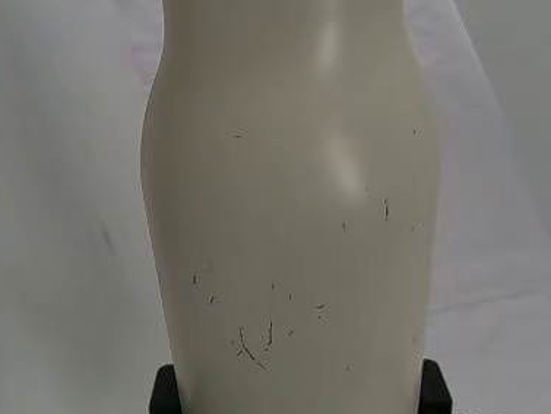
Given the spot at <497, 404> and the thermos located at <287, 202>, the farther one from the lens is the spot at <497, 404>.
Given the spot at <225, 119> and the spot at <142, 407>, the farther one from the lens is the spot at <142, 407>.
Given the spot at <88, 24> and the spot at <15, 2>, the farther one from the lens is the spot at <88, 24>.
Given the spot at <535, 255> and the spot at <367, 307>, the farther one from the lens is the spot at <535, 255>.
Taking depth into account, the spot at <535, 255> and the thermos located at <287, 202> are 47.1 centimetres apart.
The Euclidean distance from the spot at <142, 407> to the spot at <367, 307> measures 23.2 centimetres.
